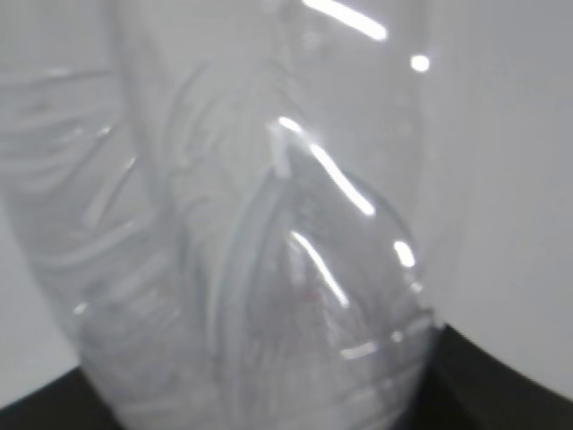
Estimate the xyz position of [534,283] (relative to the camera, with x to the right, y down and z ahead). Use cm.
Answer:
(15.7, 5.4, 28.4)

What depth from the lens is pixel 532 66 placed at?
1.023ft

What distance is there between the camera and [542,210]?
0.955 feet

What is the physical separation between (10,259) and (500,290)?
329 millimetres

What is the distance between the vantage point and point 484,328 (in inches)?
11.14

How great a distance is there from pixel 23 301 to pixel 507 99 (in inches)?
14.52

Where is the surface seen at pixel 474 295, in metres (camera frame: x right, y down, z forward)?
(0.122, 0.063, 0.290)

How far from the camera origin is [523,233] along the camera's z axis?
29.1 centimetres

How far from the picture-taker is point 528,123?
0.998 feet

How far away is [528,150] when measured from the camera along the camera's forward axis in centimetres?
30.1

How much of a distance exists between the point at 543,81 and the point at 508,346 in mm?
180

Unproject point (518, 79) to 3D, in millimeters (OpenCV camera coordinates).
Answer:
(162, -84, 313)

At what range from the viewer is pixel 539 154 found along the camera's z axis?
0.298m

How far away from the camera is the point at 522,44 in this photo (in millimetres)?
317

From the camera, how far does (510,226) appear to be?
11.57 inches

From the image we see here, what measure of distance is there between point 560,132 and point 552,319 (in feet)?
0.404
